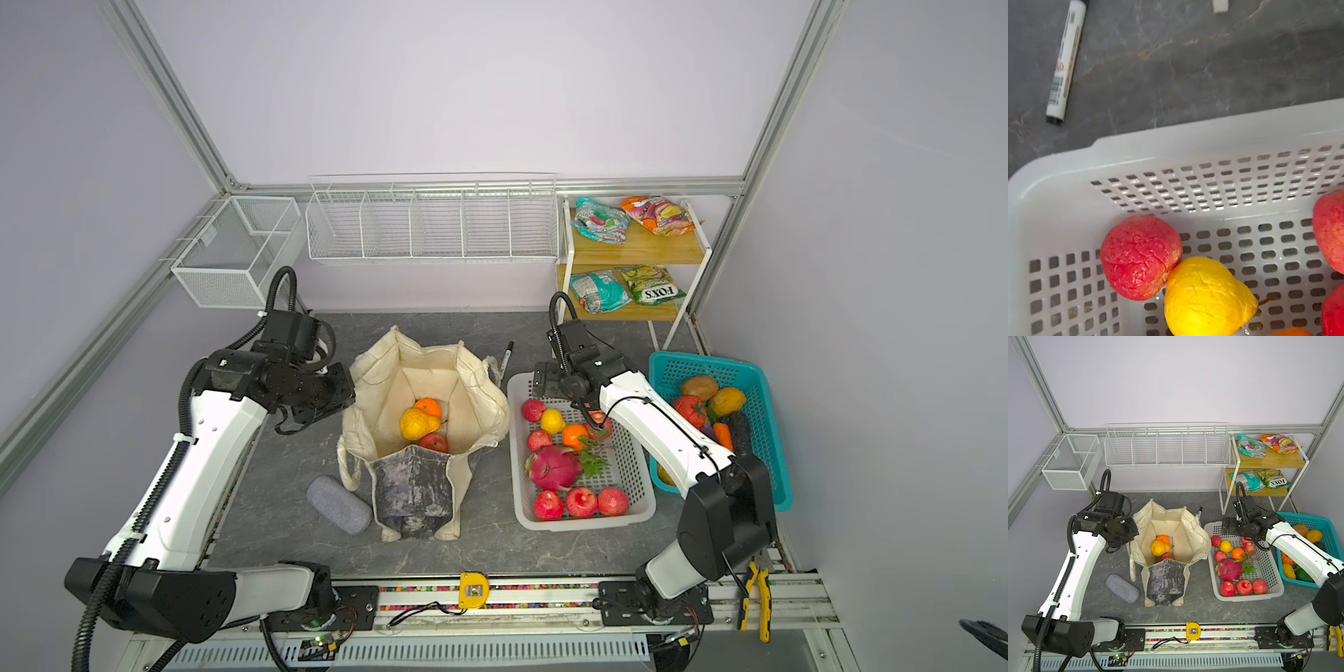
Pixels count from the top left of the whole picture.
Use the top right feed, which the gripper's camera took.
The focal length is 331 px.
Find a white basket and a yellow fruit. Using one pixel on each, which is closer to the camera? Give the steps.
White basket: pixel (1253, 125), depth ~ 16.0 cm
Yellow fruit: pixel (1205, 301), depth ~ 20.2 cm
Depths: 16.0 < 20.2
Closer: white basket
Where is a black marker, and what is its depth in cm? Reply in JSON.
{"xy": [1068, 43], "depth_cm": 28.5}
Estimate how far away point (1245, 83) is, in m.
0.270
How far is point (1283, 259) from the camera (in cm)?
24.6
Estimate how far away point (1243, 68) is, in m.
0.272
